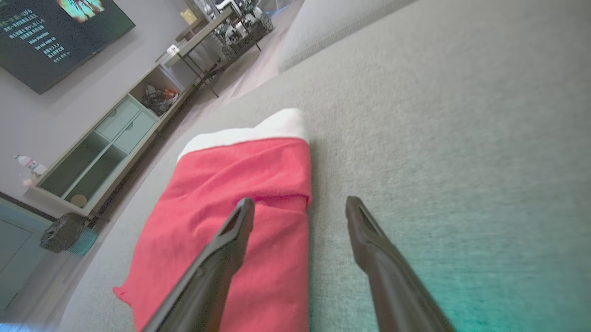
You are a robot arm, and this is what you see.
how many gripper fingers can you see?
there are two gripper fingers.
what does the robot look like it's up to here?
handling or folding a cloth item
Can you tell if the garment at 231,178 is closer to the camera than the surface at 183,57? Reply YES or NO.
YES
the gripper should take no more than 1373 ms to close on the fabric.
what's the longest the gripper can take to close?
it can take up to 1373 ms to close.
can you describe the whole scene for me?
a gripper with two dark fingers is over a grey padded surface, with a red and white piece of cloth lying on it. the view is tilted, and in the background there's a wall-mounted screen, a low cabinet with open shelves and a small bin on the floor. a cluttered table stands further back.
